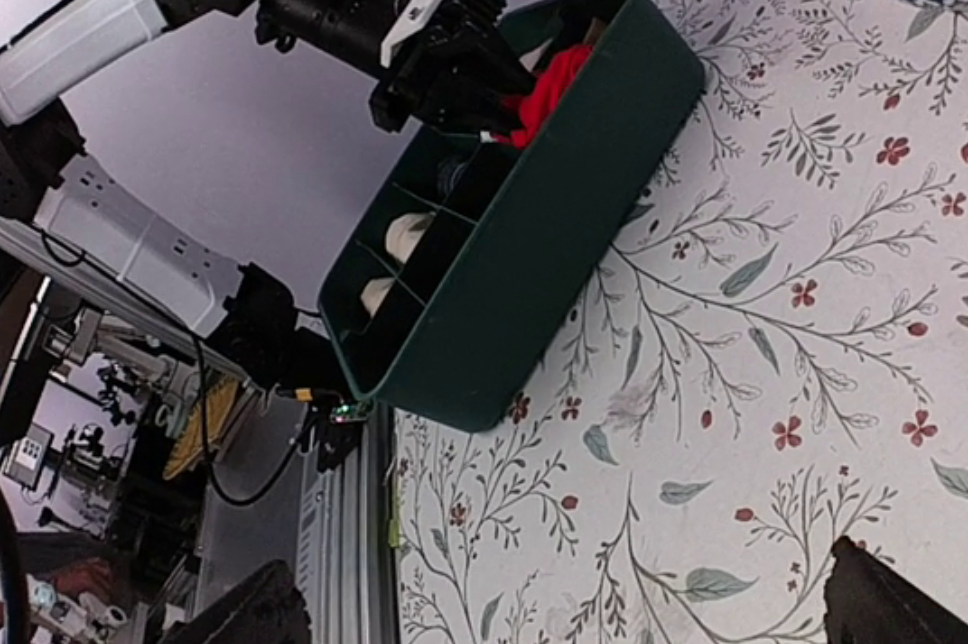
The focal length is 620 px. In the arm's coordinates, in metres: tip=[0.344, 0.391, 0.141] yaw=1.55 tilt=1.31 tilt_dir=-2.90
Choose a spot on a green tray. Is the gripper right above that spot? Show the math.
Green tray: pixel (472, 312)
Where the gripper would land: (853, 640)
Gap right in the picture ≈ -0.138 m
Gap up in the picture ≈ 0.194 m
Picture right, in the arm's axes = (cos(yaw), sin(yaw)) = (cos(1.55), sin(1.55)) = (0.021, 1.000)
Picture up, in the arm's axes = (-sin(yaw), cos(yaw)) = (-1.000, 0.021)
Move = gap right · picture right + gap up · picture up = -0.138 · (0.021, 1.000) + 0.194 · (-1.000, 0.021) = (-0.197, -0.134) m
New position = tip + move = (0.344, 0.391) + (-0.197, -0.134) = (0.147, 0.257) m
Distance to move = √((-0.197)² + (-0.134)²) = 0.238 m
Lined up (within 0.02 m)? 0.238 ≥ 0.02, so no
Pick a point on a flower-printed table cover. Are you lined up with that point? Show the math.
Flower-printed table cover: pixel (853, 322)
Where the gripper would land: (853, 640)
Gap right in the picture ≈ 0.034 m
Gap up in the picture ≈ 0.117 m
Picture right, in the arm's axes = (cos(yaw), sin(yaw)) = (cos(1.55), sin(1.55)) = (0.021, 1.000)
Picture up, in the arm's axes = (-sin(yaw), cos(yaw)) = (-1.000, 0.021)
Move = gap right · picture right + gap up · picture up = 0.034 · (0.021, 1.000) + 0.117 · (-1.000, 0.021) = (-0.116, 0.036) m
New position = tip + move = (0.344, 0.391) + (-0.116, 0.036) = (0.228, 0.427) m
Distance to move = √((-0.116)² + 0.036²) = 0.121 m
Lined up (within 0.02 m)? 0.121 ≥ 0.02, so no
